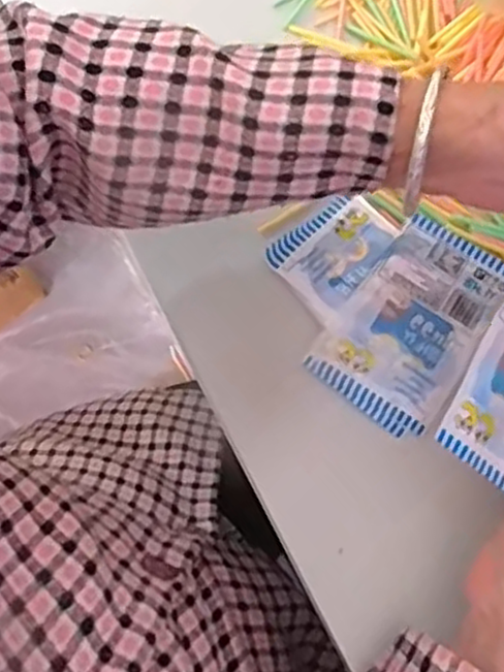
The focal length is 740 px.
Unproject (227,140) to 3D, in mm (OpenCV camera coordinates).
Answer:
(-10, -82, 301)

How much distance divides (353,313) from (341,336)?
0.047 feet

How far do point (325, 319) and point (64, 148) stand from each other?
6.36 inches

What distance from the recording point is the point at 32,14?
29.4 cm

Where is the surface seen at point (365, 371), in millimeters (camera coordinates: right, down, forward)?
(60, 17, 387)

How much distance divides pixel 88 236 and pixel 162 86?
861 mm

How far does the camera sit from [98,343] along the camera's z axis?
109.2 centimetres

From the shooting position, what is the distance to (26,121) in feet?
0.968

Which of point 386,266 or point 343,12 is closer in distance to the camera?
point 386,266

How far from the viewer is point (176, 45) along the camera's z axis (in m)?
0.300

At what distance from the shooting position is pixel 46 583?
292mm

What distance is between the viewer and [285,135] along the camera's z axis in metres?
0.290

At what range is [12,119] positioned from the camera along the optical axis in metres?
0.291

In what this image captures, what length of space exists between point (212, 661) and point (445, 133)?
257mm

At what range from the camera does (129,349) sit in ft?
3.582

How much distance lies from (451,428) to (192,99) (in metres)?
0.174

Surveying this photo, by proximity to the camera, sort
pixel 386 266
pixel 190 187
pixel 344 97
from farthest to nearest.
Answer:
pixel 386 266
pixel 190 187
pixel 344 97

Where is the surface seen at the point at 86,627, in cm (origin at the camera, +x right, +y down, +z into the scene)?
(-6.0, 10.6, 28.8)

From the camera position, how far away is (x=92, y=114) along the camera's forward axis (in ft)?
0.970

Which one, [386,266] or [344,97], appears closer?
[344,97]

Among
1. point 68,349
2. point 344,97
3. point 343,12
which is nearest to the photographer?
point 344,97

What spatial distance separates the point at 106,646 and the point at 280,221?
23.6 cm

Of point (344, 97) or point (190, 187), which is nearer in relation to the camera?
point (344, 97)
